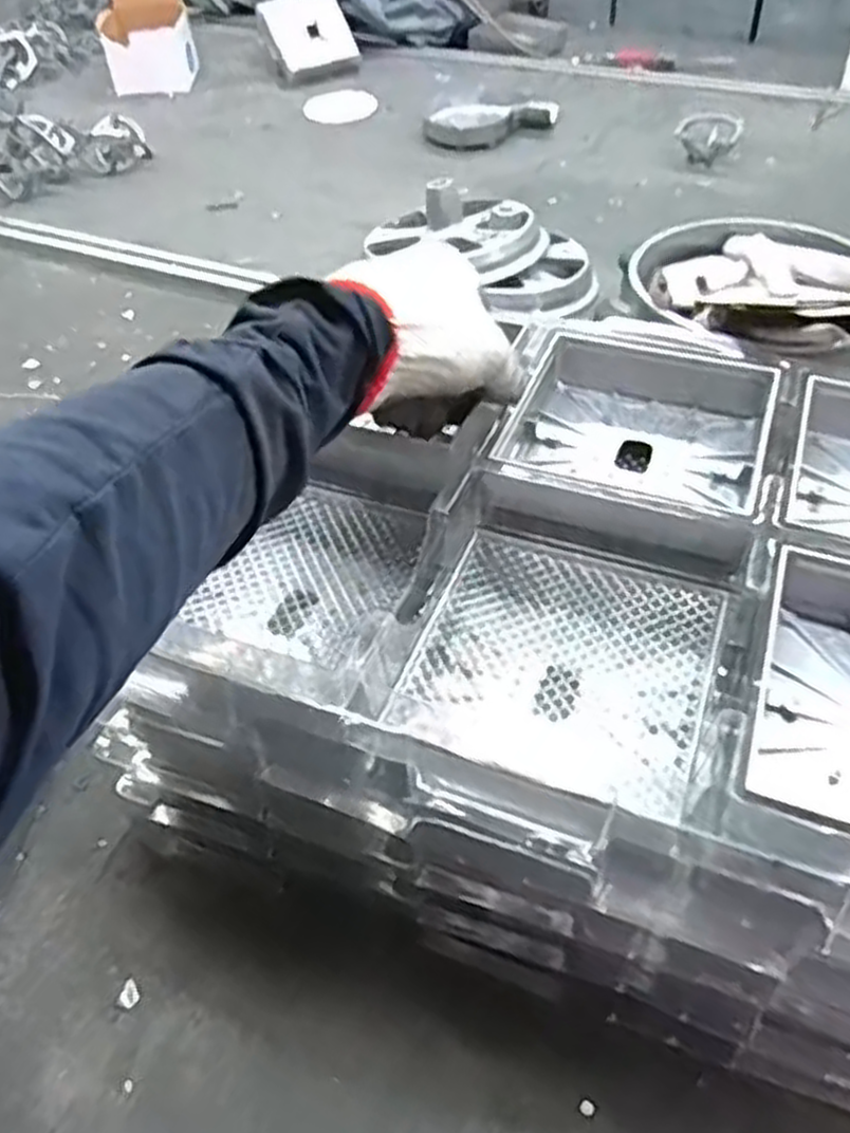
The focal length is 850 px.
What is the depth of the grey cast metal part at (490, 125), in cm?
128.6
